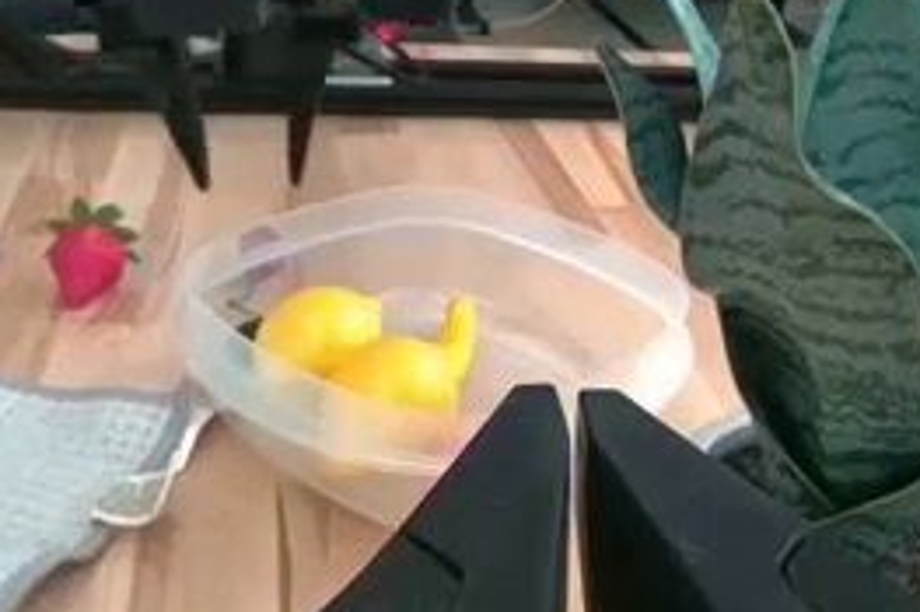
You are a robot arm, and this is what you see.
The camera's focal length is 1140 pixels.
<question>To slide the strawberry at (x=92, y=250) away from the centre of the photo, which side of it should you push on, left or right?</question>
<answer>right</answer>
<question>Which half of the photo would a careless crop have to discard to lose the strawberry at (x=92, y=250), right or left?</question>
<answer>left</answer>
